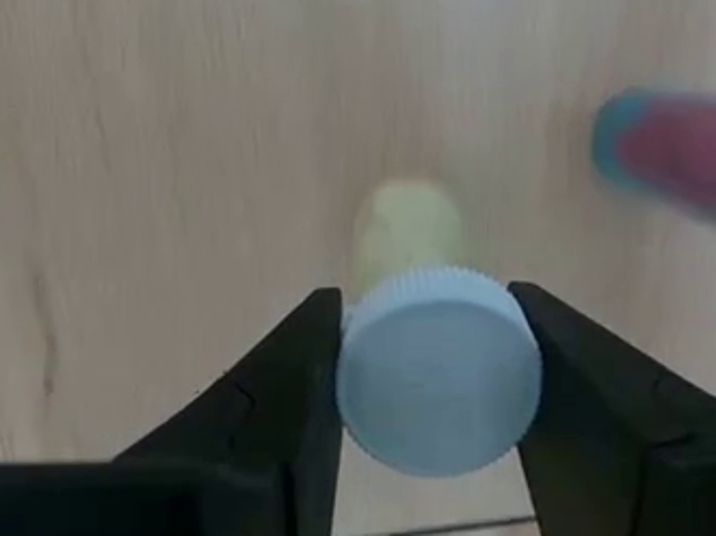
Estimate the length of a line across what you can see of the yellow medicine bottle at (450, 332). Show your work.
Real span ≈ 2.3 cm
Edges: (344, 318), (535, 344)
Span in pixels = √((535 − 344)² + (344 − 318)²) = 193 px
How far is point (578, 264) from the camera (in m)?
0.154
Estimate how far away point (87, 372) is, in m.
0.193
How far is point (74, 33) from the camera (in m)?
0.134
